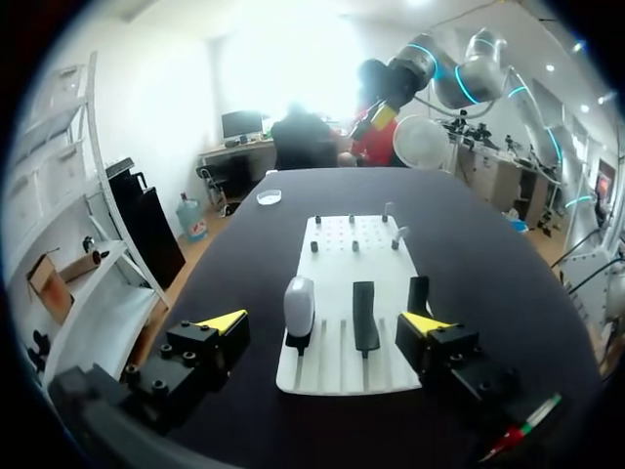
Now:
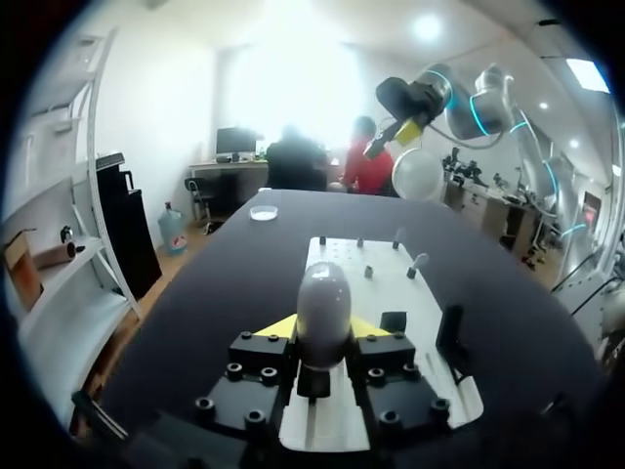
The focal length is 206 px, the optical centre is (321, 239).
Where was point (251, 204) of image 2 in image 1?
[258, 190]
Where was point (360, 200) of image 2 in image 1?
[359, 175]
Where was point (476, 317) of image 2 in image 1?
[453, 286]
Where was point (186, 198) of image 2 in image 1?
[200, 186]
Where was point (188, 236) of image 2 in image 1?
[207, 221]
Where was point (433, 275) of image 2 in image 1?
[416, 245]
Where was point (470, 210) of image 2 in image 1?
[481, 173]
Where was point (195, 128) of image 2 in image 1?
[199, 118]
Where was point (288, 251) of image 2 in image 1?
[289, 231]
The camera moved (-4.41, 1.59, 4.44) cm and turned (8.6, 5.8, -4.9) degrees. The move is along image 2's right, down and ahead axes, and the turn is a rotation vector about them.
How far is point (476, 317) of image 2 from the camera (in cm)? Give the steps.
Same point in image 1: (453, 286)
Lens distortion: too large to triangulate
Depth by eye ≈ 18.4 cm
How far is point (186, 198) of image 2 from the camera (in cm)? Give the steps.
Same point in image 1: (200, 186)
Lens distortion: too large to triangulate
Depth by eye ≈ 206.6 cm
